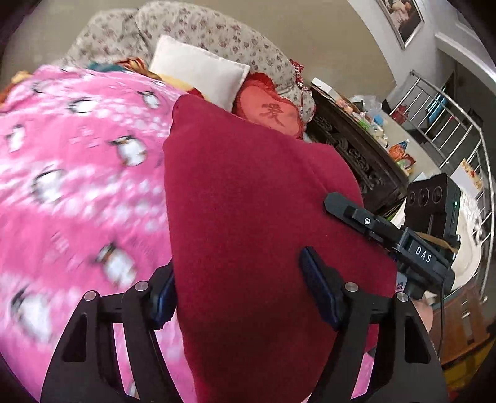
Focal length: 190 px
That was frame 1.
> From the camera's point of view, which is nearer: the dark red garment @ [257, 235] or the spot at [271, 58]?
The dark red garment @ [257, 235].
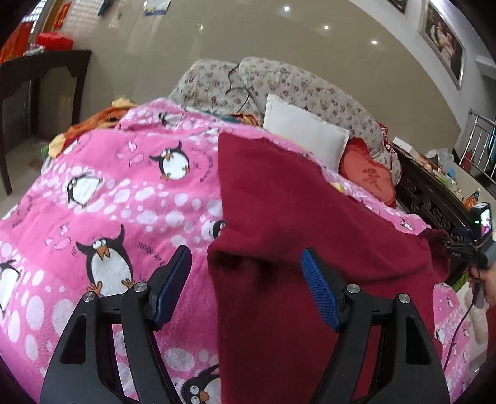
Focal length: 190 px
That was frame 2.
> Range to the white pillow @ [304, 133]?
27.3 inches.
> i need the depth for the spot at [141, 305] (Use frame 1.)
2.4 inches.
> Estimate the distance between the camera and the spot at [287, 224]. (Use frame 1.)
4.4 inches.
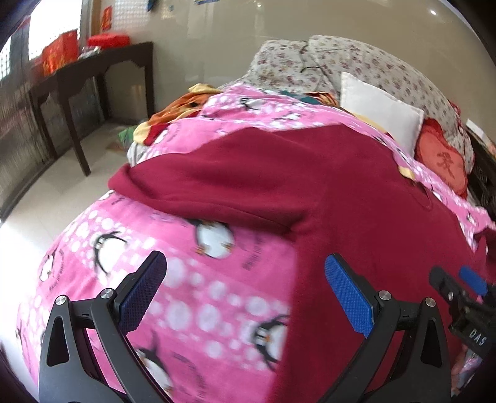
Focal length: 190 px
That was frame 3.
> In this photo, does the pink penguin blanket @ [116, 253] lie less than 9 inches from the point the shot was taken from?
Yes.
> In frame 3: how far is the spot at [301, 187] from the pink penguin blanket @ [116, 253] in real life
7.8 inches.
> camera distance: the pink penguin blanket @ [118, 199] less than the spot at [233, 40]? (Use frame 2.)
Yes.
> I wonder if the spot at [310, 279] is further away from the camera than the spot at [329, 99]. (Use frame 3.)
No.
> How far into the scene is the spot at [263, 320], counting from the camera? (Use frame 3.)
5.3 inches.
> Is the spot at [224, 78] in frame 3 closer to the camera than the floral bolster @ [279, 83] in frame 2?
No.
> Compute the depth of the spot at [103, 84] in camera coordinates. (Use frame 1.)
8.1 inches.
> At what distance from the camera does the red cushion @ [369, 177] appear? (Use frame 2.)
30.2 inches.
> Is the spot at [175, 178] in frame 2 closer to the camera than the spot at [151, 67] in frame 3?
Yes.
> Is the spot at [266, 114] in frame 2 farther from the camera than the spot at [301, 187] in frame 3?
Yes.
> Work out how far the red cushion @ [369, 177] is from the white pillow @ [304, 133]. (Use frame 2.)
15.4 inches.
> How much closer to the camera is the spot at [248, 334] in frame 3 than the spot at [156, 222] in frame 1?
3.0 inches.
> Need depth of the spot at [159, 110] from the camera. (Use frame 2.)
13.6 inches.
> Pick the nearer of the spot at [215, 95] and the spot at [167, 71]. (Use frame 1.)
The spot at [167, 71].
